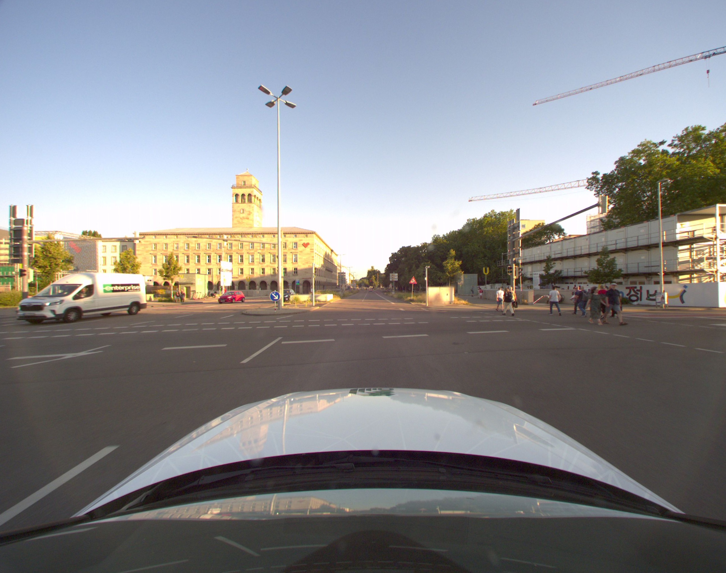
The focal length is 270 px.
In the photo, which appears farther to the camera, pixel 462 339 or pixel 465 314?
pixel 465 314

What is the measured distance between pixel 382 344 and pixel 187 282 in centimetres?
4683

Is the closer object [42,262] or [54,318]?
[54,318]

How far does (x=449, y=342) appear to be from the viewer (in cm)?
789

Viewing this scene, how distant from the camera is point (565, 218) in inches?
599

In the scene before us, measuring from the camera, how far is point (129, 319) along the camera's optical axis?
16410 mm

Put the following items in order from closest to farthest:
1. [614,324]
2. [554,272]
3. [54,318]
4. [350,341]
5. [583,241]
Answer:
[350,341] < [614,324] < [54,318] < [583,241] < [554,272]

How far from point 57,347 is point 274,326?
20.9 ft

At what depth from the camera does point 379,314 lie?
57.3ft

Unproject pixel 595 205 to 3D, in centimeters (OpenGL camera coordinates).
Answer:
(1117, 384, -1335)

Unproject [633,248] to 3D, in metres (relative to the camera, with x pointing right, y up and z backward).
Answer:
(29.57, 4.03, -30.24)

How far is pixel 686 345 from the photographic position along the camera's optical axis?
7.12 metres

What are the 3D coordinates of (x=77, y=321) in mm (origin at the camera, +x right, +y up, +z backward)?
(-15387, -1912, -14374)

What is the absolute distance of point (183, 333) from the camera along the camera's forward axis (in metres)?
10.1

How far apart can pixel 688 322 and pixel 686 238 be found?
1924 centimetres

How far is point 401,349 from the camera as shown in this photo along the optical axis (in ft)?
22.6

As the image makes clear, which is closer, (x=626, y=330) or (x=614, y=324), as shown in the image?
(x=626, y=330)

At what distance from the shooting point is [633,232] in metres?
30.3

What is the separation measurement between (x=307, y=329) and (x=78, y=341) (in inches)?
294

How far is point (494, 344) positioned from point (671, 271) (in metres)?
31.7

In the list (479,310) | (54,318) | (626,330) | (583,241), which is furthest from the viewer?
(583,241)

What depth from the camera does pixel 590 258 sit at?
36097mm

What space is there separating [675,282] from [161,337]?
40.6 m
